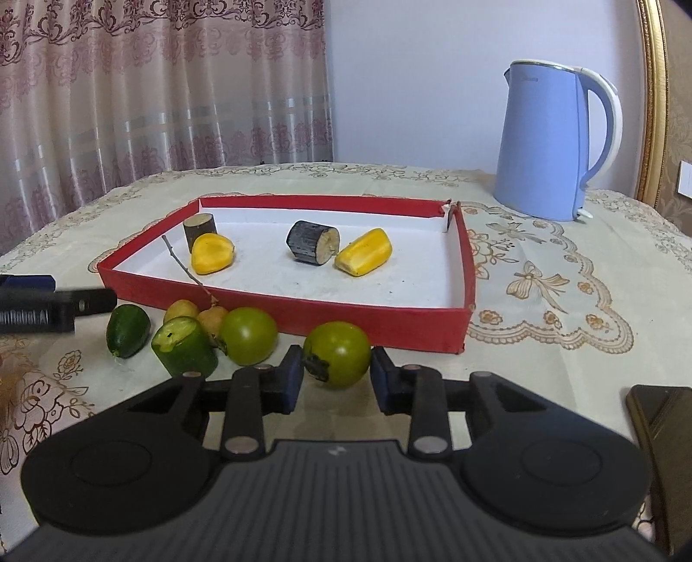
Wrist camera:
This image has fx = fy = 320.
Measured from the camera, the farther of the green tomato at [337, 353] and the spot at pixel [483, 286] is the spot at pixel [483, 286].
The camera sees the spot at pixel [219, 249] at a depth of 29 centimeters.
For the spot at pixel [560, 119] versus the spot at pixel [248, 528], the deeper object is the spot at pixel [560, 119].
